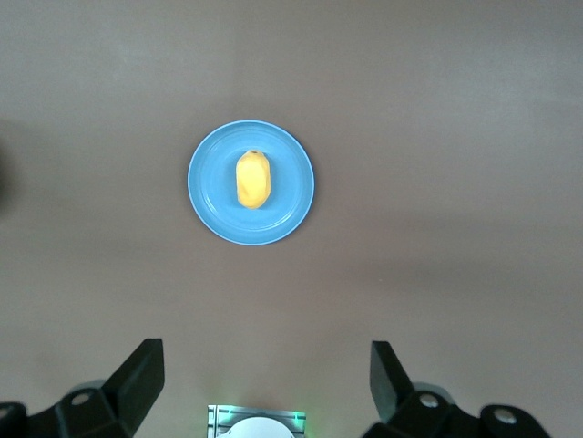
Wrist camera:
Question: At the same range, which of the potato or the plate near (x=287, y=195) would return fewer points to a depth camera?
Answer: the potato

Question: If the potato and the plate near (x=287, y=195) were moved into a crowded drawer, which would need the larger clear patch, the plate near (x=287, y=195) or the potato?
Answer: the plate

